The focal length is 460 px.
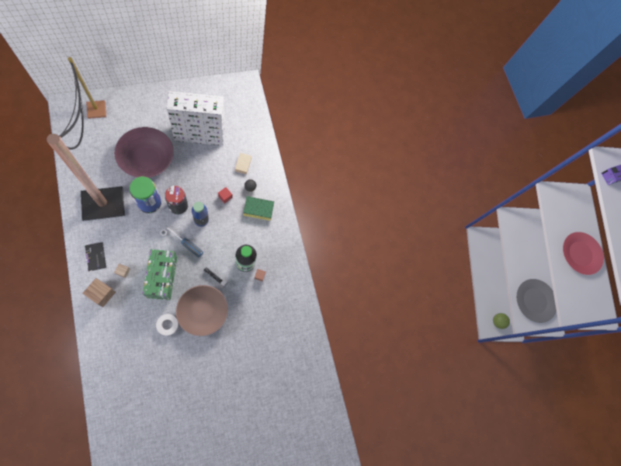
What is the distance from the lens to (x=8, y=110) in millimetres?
2282

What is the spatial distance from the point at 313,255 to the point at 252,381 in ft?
3.318

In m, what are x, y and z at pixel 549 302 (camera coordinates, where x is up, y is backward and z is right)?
(-0.314, -2.066, 1.080)

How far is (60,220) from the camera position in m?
2.160

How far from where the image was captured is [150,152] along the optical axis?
1.523 metres

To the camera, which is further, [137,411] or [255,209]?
[255,209]

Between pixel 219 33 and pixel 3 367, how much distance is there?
5.411 ft

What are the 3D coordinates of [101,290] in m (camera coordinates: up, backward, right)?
(-0.165, -1.319, -0.604)

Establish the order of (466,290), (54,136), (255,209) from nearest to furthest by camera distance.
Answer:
(54,136)
(255,209)
(466,290)

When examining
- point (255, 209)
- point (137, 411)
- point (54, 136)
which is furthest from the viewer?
point (255, 209)

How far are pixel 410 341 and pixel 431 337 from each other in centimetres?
11.2

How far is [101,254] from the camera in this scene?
1.404m

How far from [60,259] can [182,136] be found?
1038mm

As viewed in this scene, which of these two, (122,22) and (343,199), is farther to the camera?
(343,199)

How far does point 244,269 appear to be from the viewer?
142.9 centimetres

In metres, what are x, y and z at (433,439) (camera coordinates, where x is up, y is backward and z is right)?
(-0.962, -2.125, 0.572)

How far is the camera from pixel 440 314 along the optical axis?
2311 mm

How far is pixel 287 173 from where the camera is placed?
2.414 meters

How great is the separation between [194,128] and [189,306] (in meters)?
0.565

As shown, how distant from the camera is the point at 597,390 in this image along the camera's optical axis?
7.612 ft

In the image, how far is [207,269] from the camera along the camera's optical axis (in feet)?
4.664

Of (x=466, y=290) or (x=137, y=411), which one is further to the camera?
(x=466, y=290)

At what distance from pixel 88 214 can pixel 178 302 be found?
402 millimetres
